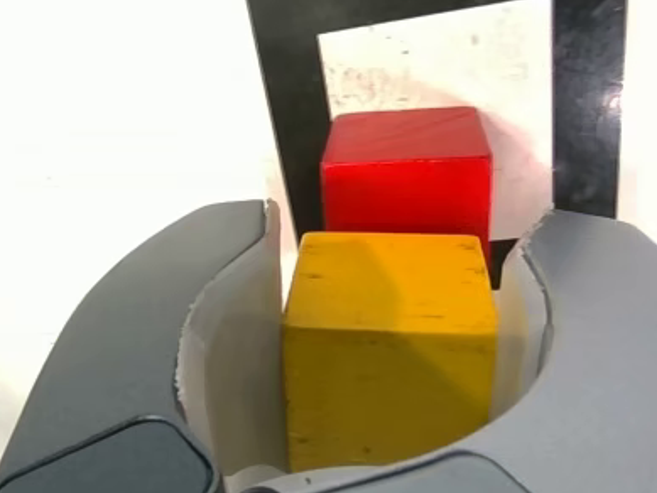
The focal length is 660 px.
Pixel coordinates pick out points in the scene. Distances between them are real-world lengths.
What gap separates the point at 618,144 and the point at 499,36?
47mm

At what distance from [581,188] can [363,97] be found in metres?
0.069

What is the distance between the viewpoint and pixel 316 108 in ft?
0.640

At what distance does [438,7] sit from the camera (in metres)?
0.179

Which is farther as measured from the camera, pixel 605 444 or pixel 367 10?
pixel 367 10

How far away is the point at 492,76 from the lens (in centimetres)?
18.6

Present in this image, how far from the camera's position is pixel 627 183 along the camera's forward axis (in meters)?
0.198

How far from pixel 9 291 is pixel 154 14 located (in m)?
0.120

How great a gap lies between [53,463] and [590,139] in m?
0.170

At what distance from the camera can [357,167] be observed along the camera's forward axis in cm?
16.0

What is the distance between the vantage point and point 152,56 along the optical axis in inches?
7.55

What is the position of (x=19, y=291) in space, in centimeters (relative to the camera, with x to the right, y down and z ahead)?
(-11.6, 1.7, 23.8)

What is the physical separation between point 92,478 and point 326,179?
107 mm

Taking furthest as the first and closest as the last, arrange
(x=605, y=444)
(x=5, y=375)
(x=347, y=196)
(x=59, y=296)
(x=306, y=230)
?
(x=5, y=375) > (x=59, y=296) > (x=306, y=230) > (x=347, y=196) > (x=605, y=444)

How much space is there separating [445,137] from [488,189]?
19 mm

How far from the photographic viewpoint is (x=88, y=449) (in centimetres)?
6.9

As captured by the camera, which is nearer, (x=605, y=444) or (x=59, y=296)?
(x=605, y=444)

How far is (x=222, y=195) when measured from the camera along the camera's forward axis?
21.2 centimetres

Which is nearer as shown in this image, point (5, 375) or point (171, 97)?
point (171, 97)

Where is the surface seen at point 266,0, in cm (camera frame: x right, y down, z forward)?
(-1.7, -6.7, 18.2)

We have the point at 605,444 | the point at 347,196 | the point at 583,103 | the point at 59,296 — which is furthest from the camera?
the point at 59,296

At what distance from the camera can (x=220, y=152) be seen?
0.670ft

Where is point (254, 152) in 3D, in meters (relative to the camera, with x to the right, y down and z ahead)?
(-0.023, -0.029, 0.203)
